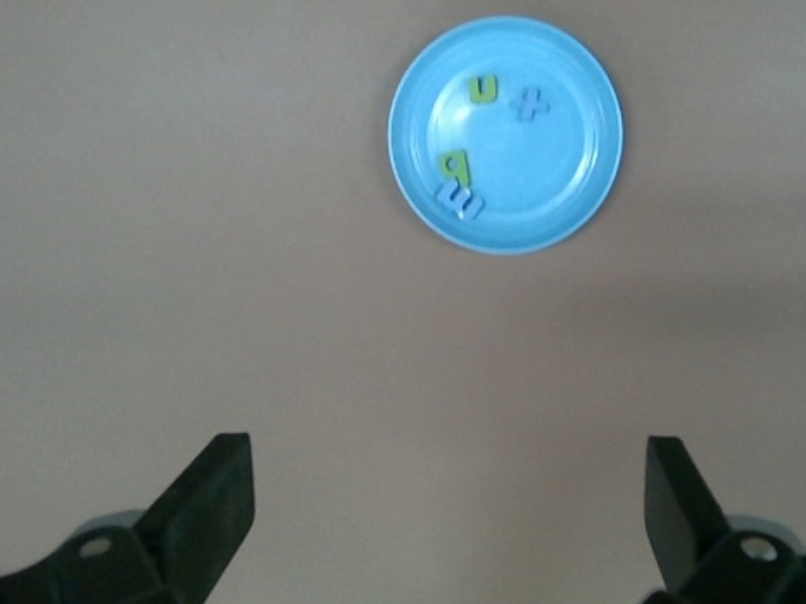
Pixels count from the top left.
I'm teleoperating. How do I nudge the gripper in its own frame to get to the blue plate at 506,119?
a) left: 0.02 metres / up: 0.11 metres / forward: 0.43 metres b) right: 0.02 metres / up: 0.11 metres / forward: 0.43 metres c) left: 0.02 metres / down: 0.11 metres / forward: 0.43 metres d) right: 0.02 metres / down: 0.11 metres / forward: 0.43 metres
b)

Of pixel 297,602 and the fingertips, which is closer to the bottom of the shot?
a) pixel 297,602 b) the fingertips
a)

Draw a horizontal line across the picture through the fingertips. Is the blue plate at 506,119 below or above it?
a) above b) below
a)

